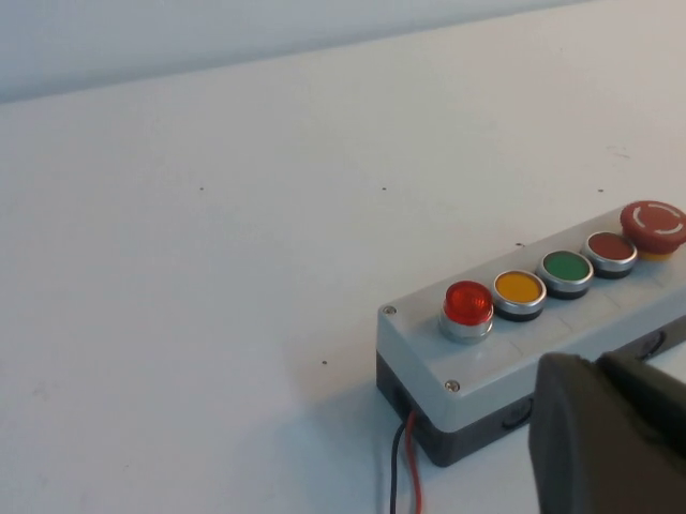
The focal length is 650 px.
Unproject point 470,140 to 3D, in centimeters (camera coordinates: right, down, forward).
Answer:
(12.3, -11.5, 60.0)

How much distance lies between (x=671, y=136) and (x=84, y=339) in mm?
520

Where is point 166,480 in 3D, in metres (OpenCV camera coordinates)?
(-0.094, 0.119, 0.363)

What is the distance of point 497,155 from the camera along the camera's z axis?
57.9cm

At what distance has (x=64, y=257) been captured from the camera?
1.659ft

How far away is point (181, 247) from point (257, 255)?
0.202 ft

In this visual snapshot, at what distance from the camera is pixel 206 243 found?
0.510 meters

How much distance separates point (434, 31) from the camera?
0.775m

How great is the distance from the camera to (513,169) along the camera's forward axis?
56.3 cm

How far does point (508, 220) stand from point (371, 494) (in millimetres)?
255

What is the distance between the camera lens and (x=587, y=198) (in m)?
0.529

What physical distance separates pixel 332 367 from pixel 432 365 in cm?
10.2

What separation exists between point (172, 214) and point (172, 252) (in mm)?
49

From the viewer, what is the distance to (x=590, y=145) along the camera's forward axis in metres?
0.585

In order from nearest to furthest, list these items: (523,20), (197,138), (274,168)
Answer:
(274,168)
(197,138)
(523,20)

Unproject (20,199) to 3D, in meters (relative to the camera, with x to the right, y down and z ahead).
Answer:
(-0.272, -0.057, 0.565)

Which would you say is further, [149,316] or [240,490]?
[149,316]

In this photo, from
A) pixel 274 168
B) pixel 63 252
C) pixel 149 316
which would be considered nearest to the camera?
pixel 149 316

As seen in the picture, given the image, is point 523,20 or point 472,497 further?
point 523,20

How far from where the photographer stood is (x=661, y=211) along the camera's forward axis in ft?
1.235

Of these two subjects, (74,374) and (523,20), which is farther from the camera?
(523,20)

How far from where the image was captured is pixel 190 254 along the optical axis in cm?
50.2

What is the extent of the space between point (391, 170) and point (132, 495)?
0.340 m
